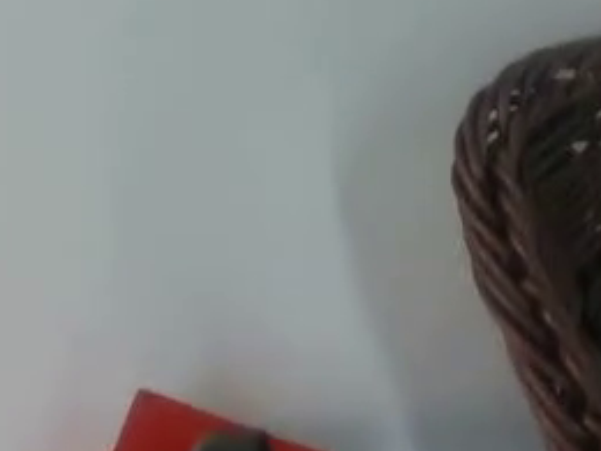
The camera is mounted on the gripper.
Query: Now determine: the surface at <576, 380> or the surface at <340, 158>, which is farther from the camera? Answer in a sentence.
Result: The surface at <340, 158> is farther.
Query: What is the distance between the surface at <495, 435> and the surface at <576, 380>, measured point to point in cm? Answer in a sentence.
Result: It comes to 6.5 cm.
Query: Please report the distance between the lens and the surface at <495, 435>. I need it in cm. Tell me briefly.
Result: 37.4 cm, roughly.
Query: Estimate the real-world distance between the surface at <495, 403> and the surface at <340, 158>. I need it in cm. Tell me briefly.
Result: approx 8.0 cm
Query: Give me the depth of the surface at <468, 355>. I need it in cm. Answer in a sentence.
Result: The camera is 38.1 cm from the surface at <468, 355>.
Query: How far apart are the surface at <1, 107> and the surface at <468, 355> in real space, point to point in cm? Answer in a sentence.
Result: They're about 14.7 cm apart.
Query: The surface at <303, 144>: less than 50 cm from camera?
Result: yes
